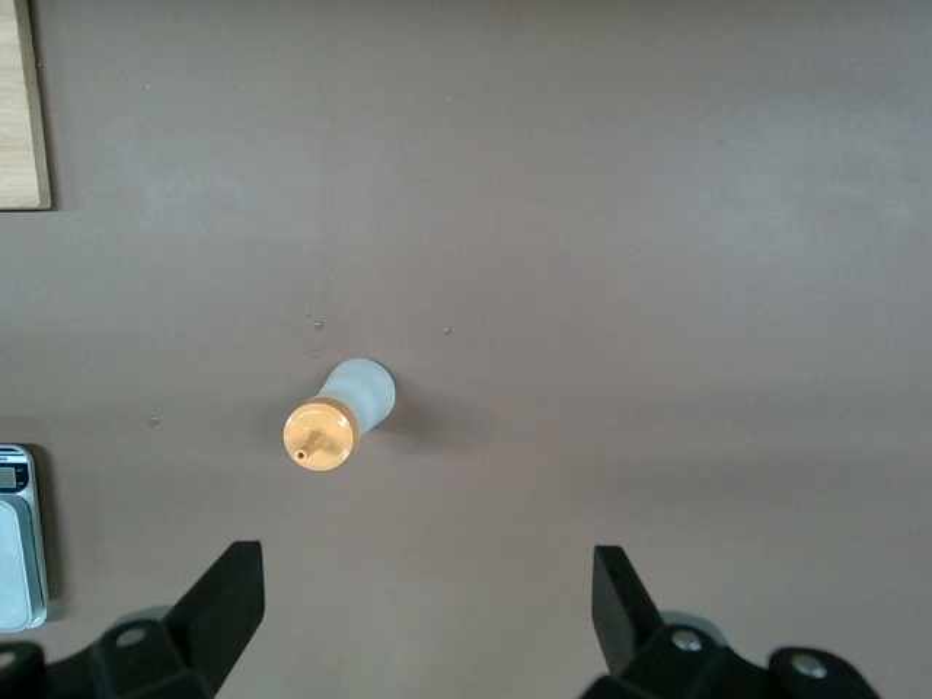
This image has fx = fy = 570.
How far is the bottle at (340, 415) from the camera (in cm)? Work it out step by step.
Actual size ≈ 4.7 cm
Endpoints: (317, 393), (361, 436)
Size in the image = sqrt((361 - 317)^2 + (436 - 393)^2) = 62 px
Depth = focal length * actual size / size in the image = 570 * 4.7 / 62 = 43.2 cm
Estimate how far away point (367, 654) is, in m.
0.623
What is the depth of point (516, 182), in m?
0.546
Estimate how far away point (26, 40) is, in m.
0.535
